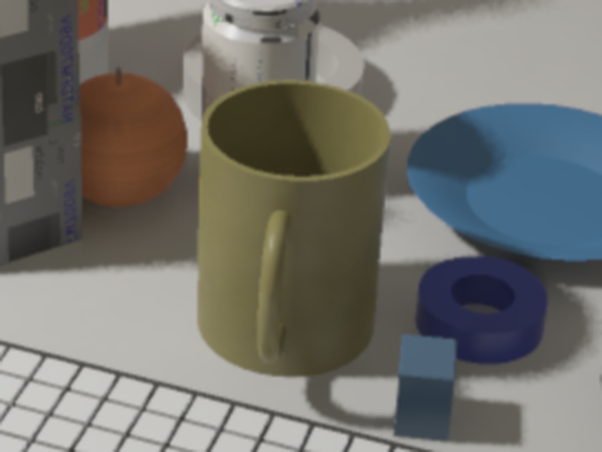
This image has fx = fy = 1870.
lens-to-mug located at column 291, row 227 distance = 34 in
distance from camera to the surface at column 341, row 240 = 34 in
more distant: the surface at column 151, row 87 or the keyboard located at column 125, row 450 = The surface at column 151, row 87
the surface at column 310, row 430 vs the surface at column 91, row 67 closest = The surface at column 310, row 430
